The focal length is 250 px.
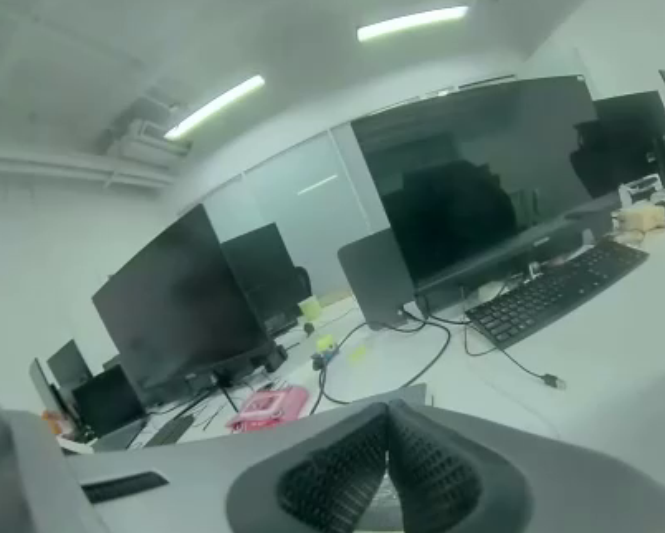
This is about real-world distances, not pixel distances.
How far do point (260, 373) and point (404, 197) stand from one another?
0.67 m

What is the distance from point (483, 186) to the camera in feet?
1.46

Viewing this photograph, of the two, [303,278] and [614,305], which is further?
[303,278]

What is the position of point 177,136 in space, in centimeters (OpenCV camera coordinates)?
(-193.2, -156.6, 276.9)

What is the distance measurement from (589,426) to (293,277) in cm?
116.3

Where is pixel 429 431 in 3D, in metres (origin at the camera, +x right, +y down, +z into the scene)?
(0.030, 0.055, 0.070)

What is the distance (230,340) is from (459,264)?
0.57 m

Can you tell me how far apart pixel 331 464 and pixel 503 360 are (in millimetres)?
384

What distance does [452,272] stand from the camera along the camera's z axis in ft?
1.57

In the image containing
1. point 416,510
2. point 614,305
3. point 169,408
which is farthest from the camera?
point 169,408

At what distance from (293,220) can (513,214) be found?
319.2 centimetres

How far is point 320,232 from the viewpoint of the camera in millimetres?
3427

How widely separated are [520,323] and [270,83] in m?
4.13

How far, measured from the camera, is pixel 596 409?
0.506 feet

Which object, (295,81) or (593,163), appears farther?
(295,81)

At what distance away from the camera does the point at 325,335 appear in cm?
89.5

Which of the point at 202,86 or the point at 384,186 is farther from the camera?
the point at 202,86

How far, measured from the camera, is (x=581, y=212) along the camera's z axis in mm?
419

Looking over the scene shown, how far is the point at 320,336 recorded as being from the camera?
2.947 feet

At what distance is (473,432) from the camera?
63 mm

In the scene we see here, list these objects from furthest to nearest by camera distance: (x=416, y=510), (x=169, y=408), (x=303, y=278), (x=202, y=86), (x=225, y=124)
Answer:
1. (x=225, y=124)
2. (x=202, y=86)
3. (x=303, y=278)
4. (x=169, y=408)
5. (x=416, y=510)

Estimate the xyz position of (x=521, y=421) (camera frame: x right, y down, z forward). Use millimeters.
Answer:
(213, 183, 209)

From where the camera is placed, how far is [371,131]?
0.46 metres
